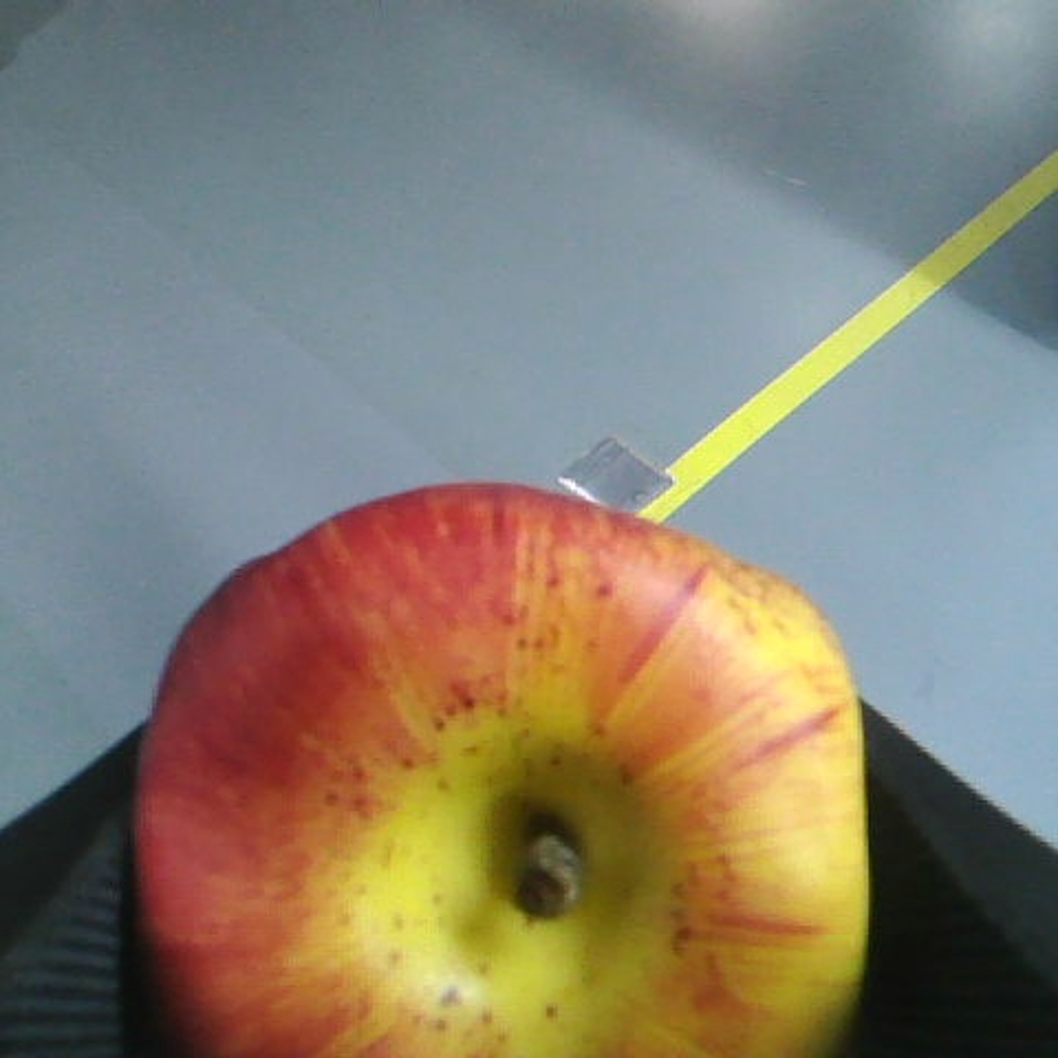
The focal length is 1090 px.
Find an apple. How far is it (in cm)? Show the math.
Pixel: (494, 750)
Opposite edges: (142, 771), (862, 771)
Apparent size = 862 − 142 = 720 px
Physical size ≈ 6.3 cm
Depth = focal length × physical size / apparent size = 1090 × 6.3 / 720 = 9.5 cm
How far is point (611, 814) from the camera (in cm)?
9.5
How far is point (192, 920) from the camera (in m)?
0.090
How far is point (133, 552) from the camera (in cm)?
143.3
